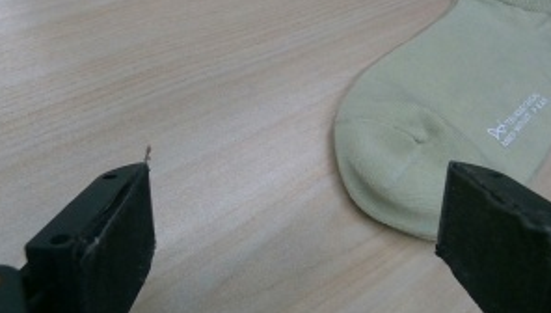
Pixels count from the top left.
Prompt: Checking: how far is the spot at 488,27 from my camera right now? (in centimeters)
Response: Roughly 22.0 cm

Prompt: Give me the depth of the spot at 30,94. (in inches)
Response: Roughly 5.3 in

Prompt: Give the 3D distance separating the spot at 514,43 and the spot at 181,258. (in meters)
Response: Roughly 0.206 m

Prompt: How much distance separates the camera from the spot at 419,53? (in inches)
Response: Roughly 7.7 in

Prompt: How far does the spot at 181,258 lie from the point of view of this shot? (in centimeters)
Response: Roughly 11.8 cm

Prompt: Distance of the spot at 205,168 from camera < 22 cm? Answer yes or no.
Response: Yes

